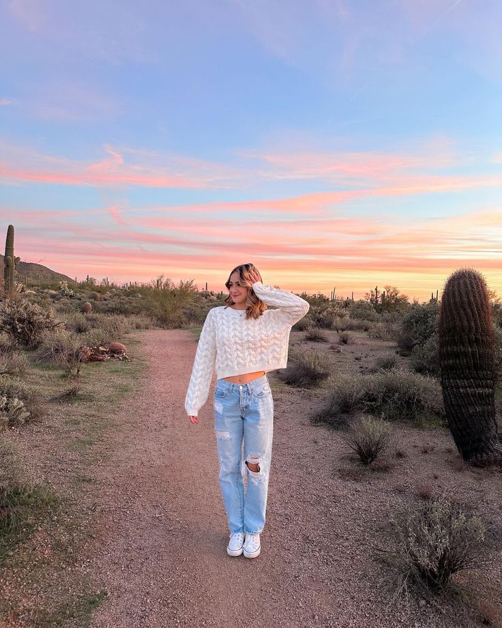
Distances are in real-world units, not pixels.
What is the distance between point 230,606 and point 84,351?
341 inches

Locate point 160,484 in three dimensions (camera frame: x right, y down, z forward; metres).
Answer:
(-0.98, 1.85, 5.04)

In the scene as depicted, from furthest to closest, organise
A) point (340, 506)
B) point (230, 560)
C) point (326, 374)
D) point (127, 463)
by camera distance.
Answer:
point (326, 374), point (127, 463), point (340, 506), point (230, 560)

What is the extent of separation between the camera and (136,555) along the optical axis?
376cm

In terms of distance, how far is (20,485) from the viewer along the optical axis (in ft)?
14.5

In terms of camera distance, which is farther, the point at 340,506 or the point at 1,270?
the point at 1,270

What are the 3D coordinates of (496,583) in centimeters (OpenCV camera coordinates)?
(187, 205, 353)

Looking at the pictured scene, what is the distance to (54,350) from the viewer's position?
10.9 m

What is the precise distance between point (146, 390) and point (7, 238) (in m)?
18.3

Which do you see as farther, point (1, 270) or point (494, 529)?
point (1, 270)

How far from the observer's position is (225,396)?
11.4ft

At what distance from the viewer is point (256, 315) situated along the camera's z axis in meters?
3.50

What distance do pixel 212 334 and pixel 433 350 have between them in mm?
8676

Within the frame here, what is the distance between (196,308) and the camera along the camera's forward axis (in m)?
26.4

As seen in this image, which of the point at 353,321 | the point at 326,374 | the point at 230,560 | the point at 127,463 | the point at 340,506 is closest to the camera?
the point at 230,560

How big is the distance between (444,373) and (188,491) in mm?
3600

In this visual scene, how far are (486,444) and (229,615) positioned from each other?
4.10 metres

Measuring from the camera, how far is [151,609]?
3.17m

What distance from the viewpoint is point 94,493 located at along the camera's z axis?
4.76 m

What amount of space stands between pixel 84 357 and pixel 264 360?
8.30 metres

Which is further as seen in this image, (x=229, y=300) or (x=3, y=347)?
(x=3, y=347)

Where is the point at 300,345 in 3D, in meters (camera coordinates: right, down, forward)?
(1.64, 1.03, 15.38)

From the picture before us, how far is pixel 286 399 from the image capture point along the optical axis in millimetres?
8766
